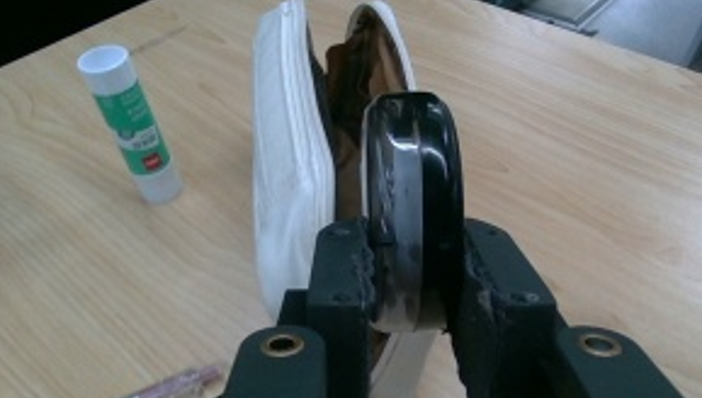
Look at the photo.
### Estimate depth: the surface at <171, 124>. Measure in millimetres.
391 millimetres

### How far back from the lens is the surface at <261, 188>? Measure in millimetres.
202 millimetres

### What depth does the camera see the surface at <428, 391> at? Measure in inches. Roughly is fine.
9 inches

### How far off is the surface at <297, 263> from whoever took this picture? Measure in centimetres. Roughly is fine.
17 centimetres

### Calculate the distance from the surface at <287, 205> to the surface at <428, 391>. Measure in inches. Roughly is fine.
5 inches

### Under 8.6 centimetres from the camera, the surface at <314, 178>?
no

